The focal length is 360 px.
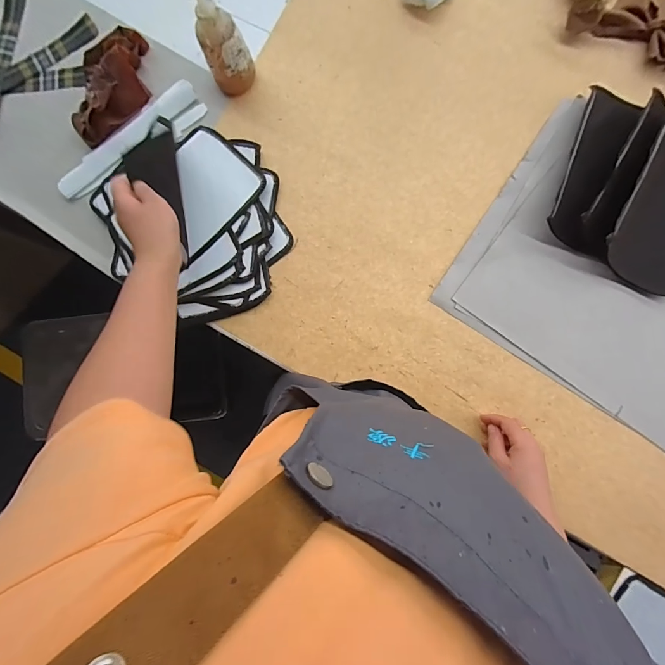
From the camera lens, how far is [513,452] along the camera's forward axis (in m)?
0.429

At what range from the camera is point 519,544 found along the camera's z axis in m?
0.191

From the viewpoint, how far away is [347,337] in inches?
20.93

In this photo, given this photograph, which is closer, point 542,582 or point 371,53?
point 542,582

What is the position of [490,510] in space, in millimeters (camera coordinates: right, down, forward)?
(87, 98, 199)

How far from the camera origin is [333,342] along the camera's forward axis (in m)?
0.532

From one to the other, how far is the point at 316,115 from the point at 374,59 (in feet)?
0.399

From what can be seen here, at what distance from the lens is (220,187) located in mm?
549

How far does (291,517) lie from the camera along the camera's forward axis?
15.3 centimetres

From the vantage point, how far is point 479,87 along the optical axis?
54.2cm

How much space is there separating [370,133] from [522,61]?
9.71 inches

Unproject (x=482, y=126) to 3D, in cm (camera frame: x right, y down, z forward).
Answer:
(22.4, -30.6, 53.8)

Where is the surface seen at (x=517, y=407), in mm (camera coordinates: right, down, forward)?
(258, 105, 504)

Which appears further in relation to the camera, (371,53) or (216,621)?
(371,53)

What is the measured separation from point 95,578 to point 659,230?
666 mm

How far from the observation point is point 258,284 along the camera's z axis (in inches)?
20.96

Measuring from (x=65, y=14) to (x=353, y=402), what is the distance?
2.688 ft

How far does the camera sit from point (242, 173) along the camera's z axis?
1.779 feet

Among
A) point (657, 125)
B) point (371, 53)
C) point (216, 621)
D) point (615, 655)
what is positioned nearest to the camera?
point (216, 621)

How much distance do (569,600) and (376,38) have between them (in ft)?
2.279

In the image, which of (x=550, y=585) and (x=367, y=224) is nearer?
(x=550, y=585)

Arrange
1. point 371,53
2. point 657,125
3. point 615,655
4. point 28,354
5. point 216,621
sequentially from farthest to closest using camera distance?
point 28,354 → point 371,53 → point 657,125 → point 615,655 → point 216,621

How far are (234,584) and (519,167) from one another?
60.0cm
